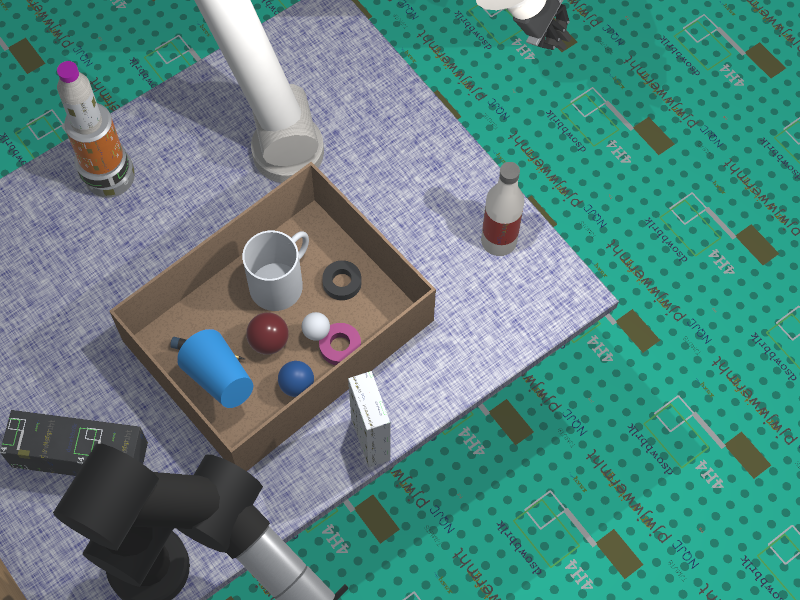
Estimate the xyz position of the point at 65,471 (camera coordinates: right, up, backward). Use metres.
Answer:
(-0.509, -0.261, -2.131)

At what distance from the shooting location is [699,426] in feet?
9.661

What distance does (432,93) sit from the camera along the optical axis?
2.439m

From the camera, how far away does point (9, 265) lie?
2296 mm

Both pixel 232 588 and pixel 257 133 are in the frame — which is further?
pixel 232 588

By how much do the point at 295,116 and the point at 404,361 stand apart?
430 millimetres

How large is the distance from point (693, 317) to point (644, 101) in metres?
0.557

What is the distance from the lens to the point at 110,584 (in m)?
2.046

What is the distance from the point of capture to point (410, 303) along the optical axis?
2.268 m

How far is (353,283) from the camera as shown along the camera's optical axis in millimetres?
2261

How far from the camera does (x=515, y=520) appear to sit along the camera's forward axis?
112.52 inches

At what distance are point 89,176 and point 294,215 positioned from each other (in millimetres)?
340

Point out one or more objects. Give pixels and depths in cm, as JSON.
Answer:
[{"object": "mug", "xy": [274, 263], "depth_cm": 229.2}, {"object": "box", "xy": [64, 441], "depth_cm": 209.1}]

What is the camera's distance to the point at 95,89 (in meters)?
3.283

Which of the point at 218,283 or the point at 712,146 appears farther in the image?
the point at 712,146

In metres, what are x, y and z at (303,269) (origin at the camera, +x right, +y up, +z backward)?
(-0.158, 0.050, -2.292)

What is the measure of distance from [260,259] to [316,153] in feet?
0.711

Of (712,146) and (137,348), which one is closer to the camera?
(137,348)
